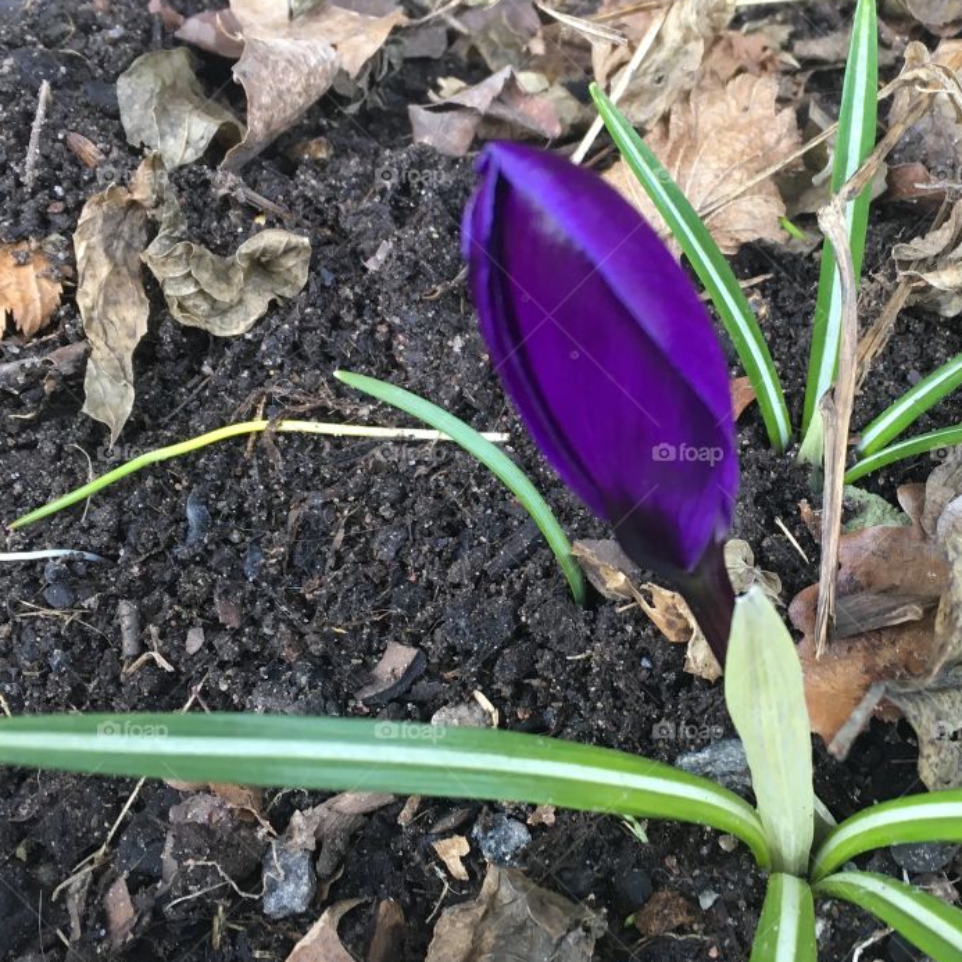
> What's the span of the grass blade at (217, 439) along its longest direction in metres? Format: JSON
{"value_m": 0.066}
